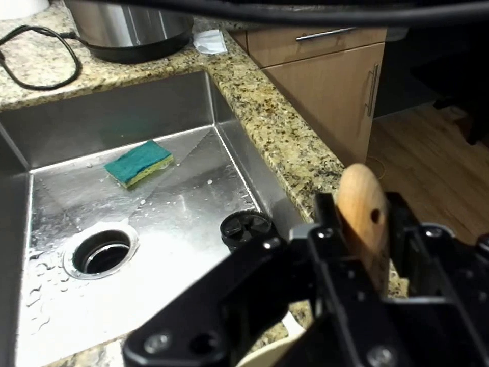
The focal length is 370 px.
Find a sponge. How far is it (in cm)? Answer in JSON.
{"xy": [146, 158], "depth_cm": 74.7}
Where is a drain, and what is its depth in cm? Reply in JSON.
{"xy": [101, 248], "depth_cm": 64.4}
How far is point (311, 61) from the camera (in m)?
1.137
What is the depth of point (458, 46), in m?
2.758
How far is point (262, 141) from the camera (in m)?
0.564
